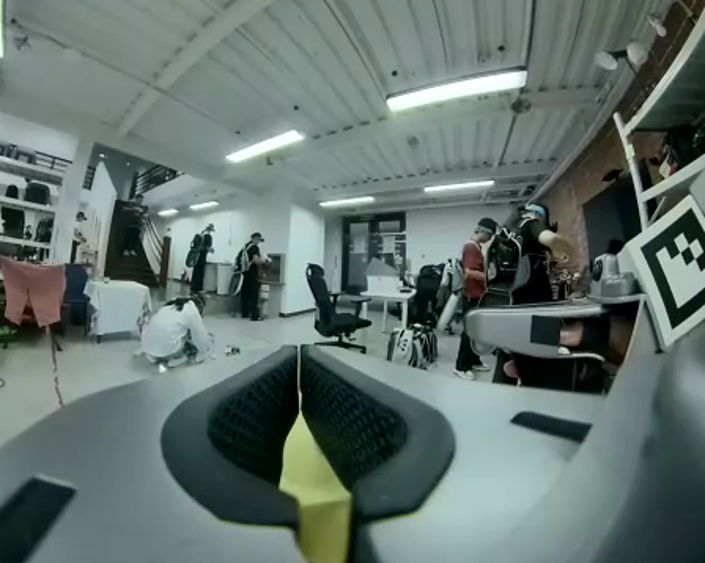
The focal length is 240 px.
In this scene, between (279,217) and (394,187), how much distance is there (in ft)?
8.546

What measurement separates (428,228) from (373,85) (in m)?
3.838

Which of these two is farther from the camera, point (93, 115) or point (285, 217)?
point (285, 217)

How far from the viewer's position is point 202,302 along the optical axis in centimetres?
225.8

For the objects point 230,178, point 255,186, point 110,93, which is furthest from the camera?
point 255,186

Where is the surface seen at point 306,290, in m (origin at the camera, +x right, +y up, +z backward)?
(-1.079, -0.221, -5.612)

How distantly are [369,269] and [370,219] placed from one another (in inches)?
108.25

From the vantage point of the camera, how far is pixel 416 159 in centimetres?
399.8

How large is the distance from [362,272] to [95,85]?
19.425 ft

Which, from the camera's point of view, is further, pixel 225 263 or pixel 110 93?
pixel 225 263

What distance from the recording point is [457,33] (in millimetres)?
1374

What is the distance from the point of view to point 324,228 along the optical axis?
597.1 centimetres

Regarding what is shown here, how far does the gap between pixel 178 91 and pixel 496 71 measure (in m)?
3.290

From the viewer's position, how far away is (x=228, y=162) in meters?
3.751

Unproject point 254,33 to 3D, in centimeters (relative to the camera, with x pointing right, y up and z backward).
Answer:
(-72.4, 206.8, -121.7)

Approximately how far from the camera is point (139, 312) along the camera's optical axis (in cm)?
223.3

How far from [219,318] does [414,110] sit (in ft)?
15.234

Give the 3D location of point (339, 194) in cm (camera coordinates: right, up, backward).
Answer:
(-26.8, 203.4, -535.1)

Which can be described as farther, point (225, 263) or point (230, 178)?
point (225, 263)

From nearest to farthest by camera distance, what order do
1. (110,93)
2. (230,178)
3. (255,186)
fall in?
(110,93) < (230,178) < (255,186)

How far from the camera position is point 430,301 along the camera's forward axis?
361.1 centimetres

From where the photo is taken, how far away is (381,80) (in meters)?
2.010

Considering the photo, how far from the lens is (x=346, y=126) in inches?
112.98
